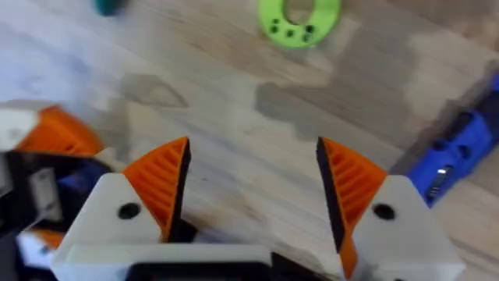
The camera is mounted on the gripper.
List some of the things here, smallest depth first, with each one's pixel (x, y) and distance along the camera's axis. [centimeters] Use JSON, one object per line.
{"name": "blue plastic tool", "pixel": [474, 133], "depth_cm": 30.1}
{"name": "lime green ring", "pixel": [325, 15], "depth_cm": 30.6}

